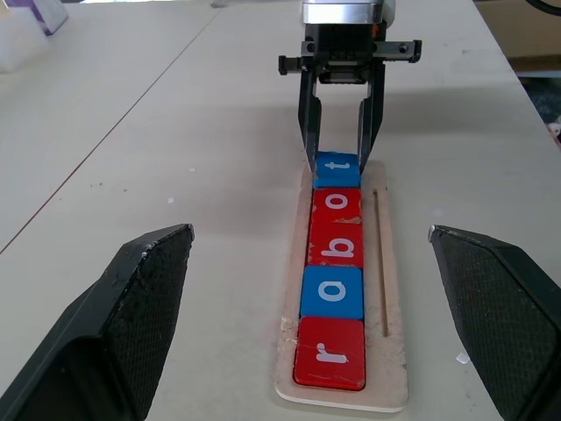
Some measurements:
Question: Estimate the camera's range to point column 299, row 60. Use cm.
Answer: Approximately 24.1 cm

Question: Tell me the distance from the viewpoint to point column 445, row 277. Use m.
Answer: Approximately 0.094 m

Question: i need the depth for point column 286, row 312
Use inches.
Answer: Approximately 7.1 in

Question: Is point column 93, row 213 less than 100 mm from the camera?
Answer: Nope

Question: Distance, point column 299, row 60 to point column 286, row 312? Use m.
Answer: Approximately 0.172 m

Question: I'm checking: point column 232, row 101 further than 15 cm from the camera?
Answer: Yep

